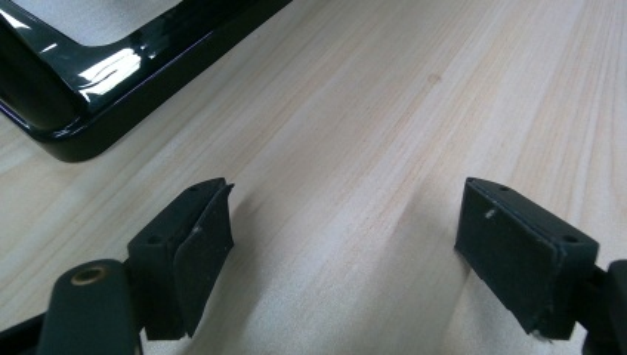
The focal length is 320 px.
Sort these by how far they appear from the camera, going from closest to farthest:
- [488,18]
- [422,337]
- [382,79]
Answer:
[422,337]
[382,79]
[488,18]

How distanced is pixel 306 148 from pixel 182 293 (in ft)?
0.233

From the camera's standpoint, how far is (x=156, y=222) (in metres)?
0.068

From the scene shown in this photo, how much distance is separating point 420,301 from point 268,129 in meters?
0.081

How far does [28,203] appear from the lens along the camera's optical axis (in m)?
0.109

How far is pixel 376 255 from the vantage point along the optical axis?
0.103 metres

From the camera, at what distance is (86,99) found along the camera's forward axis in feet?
0.375

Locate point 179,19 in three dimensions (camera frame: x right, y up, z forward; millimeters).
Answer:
(-58, 68, 138)

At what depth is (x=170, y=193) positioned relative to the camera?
0.112 meters

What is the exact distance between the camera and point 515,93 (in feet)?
0.452

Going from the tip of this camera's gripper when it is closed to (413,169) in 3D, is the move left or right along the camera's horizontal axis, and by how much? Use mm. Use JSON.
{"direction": "right", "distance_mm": 27}

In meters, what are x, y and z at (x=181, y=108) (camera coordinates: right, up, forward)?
(-0.054, 0.028, 0.130)

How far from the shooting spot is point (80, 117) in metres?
0.111

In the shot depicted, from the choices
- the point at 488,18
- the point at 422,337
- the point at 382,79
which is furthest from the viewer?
the point at 488,18

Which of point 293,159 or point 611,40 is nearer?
point 293,159

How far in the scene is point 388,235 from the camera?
106 mm

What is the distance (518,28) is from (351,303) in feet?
0.519

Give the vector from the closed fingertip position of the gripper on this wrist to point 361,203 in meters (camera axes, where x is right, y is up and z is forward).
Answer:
(0.007, -0.001, -0.002)

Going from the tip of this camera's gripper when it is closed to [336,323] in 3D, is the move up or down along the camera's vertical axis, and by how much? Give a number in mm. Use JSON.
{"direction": "down", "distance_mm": 35}

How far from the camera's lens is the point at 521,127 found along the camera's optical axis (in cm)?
12.8

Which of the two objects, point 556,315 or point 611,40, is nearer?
point 556,315

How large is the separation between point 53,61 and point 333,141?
11.3 cm

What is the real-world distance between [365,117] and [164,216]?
0.087 meters

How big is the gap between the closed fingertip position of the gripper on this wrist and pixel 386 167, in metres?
0.021

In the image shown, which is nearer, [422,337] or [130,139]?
[422,337]

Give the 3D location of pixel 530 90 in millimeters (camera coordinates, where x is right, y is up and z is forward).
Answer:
(94, 38, 138)

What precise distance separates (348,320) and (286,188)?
4.7 centimetres
